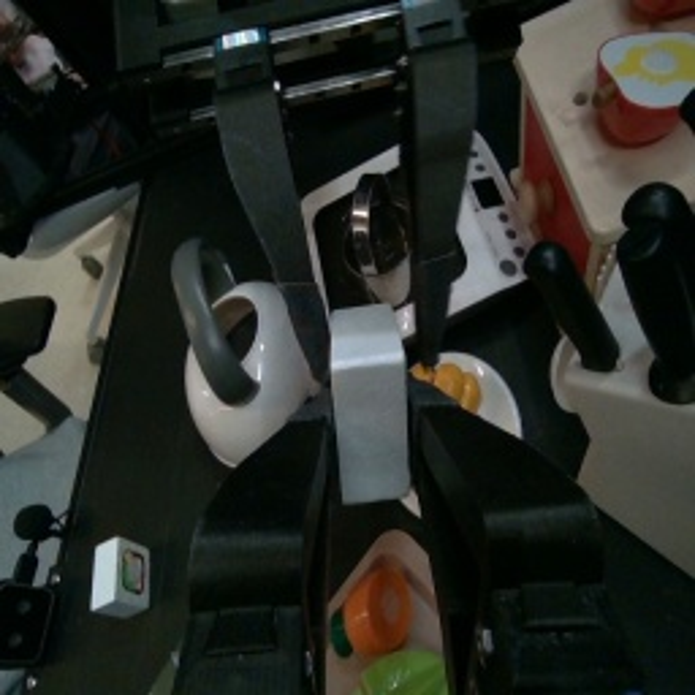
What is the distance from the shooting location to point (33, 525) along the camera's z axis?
349 millimetres

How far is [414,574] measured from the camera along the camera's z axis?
28.1 centimetres
